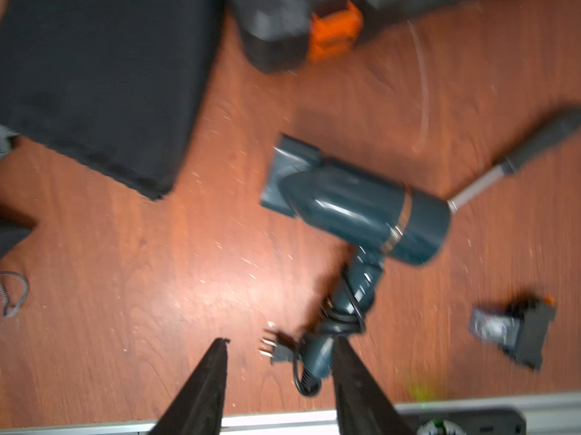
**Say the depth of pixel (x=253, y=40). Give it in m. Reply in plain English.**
Pixel (x=253, y=40) appears at a camera distance of 0.183 m.

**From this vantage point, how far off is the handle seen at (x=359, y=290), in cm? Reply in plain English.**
The range from the camera to the handle seen at (x=359, y=290) is 23.1 cm.

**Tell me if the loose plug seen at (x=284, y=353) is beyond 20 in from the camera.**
no

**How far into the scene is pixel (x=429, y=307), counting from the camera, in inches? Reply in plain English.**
From where the picture was taken, pixel (x=429, y=307) is about 11.3 in away.

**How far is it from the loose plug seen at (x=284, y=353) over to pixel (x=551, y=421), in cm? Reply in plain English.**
A string stretched from the loose plug seen at (x=284, y=353) to pixel (x=551, y=421) would measure 31.6 cm.

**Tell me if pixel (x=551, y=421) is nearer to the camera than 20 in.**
yes

